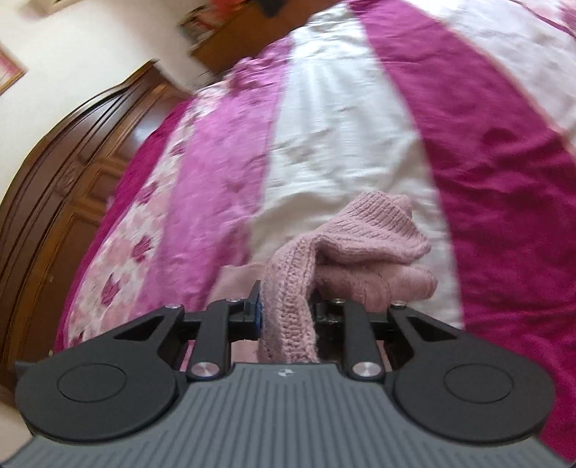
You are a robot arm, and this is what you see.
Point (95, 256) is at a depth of 72 cm.
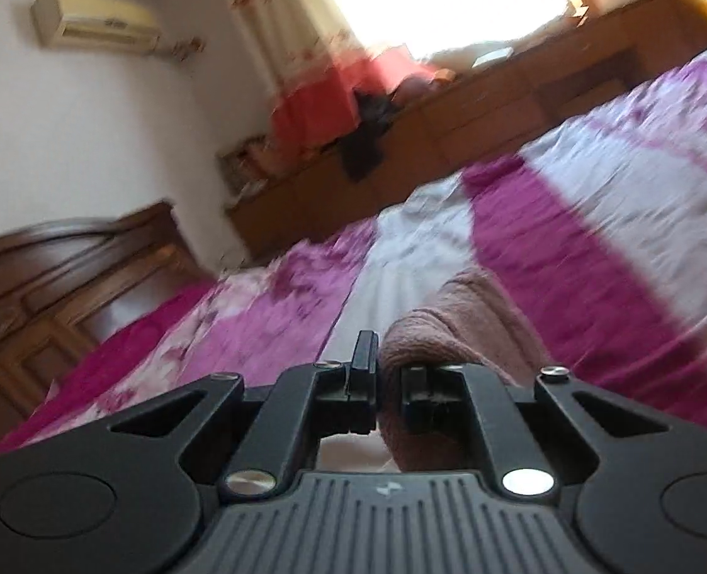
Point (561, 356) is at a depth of 41 cm.
